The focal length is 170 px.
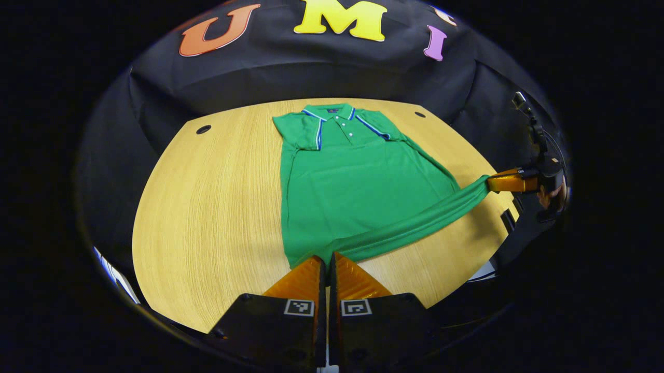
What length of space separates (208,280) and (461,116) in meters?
1.259

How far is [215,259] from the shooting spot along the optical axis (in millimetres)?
170

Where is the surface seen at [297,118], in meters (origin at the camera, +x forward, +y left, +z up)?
(0.425, 0.094, 0.227)

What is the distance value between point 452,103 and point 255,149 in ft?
3.469

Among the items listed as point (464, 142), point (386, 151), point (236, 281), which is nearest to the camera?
point (236, 281)

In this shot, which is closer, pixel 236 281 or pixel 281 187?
pixel 236 281

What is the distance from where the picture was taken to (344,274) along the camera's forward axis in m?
0.108

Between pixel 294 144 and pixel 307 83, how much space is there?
1.252ft

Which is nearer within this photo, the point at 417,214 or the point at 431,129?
the point at 417,214

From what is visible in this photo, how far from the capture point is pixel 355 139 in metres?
0.369

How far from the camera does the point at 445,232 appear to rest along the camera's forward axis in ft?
0.747

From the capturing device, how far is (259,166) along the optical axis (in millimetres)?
289

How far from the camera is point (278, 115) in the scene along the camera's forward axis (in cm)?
44.5

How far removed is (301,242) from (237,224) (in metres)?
0.100

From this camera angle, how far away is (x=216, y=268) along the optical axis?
0.534 ft

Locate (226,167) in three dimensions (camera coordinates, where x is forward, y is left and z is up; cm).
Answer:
(28.1, 20.6, 4.8)

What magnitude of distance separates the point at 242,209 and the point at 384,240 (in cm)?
21.6

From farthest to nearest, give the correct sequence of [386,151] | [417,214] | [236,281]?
[386,151]
[417,214]
[236,281]

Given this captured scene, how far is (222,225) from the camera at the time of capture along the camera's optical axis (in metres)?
0.206

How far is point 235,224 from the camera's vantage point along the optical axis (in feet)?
0.691

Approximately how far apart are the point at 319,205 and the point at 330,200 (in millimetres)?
20

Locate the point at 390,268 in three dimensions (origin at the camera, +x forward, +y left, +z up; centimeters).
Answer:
(18.9, -8.1, -12.2)

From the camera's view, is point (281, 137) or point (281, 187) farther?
point (281, 137)
